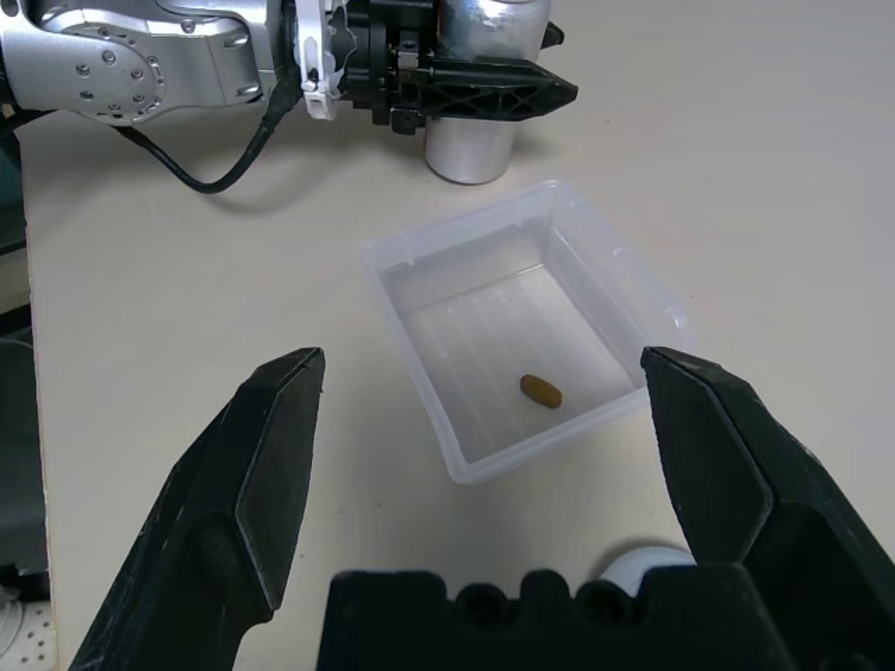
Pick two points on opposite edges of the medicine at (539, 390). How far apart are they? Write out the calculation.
Actual size ≈ 1.9 cm
Edges: (520, 381), (562, 402)
Size in pixels = √((562 − 520)² + (402 − 381)²) = 47 px
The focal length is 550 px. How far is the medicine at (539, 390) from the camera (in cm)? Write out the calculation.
Depth = focal length × actual size ÷ size in pixels = 550 × 1.9 ÷ 47 = 22.2 cm
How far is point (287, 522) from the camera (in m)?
0.097
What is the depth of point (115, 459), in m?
0.227
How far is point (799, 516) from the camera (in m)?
0.074
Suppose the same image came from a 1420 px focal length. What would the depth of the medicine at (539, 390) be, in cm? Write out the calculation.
Depth = focal length × actual size ÷ size in pixels = 1420 × 1.9 ÷ 47 = 57.4 cm
